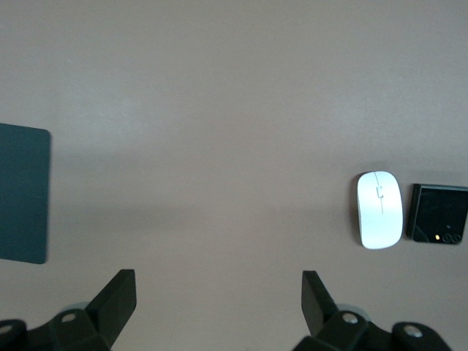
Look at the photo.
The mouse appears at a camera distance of 0.379 m.
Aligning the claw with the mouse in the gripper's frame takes 0.202 m right and 0.018 m up.
